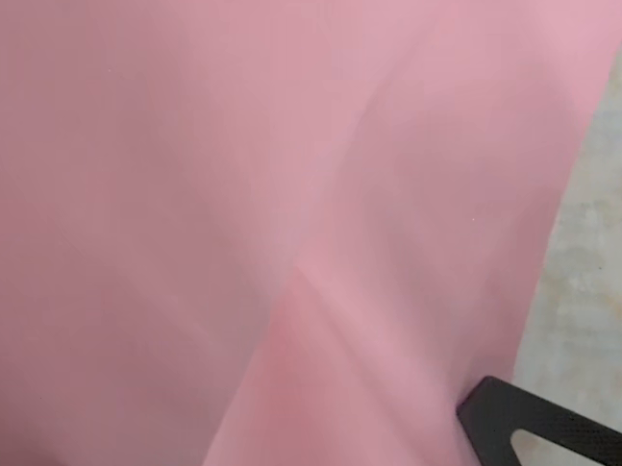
Input: What is the distance between the camera and point (279,341)?
Output: Roughly 13 cm.
Input: At what distance from the camera does point (112,396) appear?
Output: Its depth is about 11 cm.
Input: I'd like the distance from the camera to point (113,55).
Output: I'd estimate 10 cm.
Input: If I'm looking through this camera, how far away is point (346,232)?
Output: Depth: 15 cm.
Input: Tell me the distance from the viewpoint to point (508,368).
Output: It's about 22 cm away.
